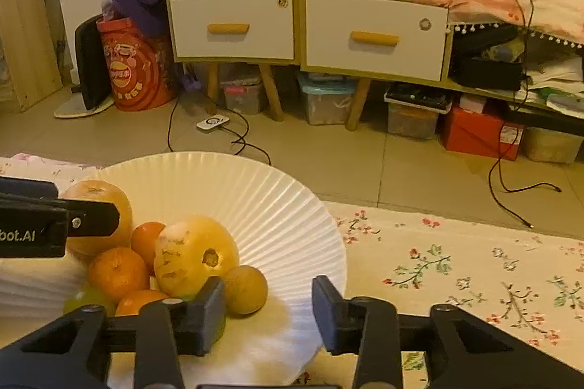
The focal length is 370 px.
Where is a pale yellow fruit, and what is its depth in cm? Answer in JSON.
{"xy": [244, 283], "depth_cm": 18.3}
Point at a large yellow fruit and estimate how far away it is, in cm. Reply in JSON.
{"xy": [195, 250], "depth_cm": 19.3}
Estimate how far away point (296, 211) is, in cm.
23.2
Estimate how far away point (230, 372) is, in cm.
15.7
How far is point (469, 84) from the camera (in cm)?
82.0
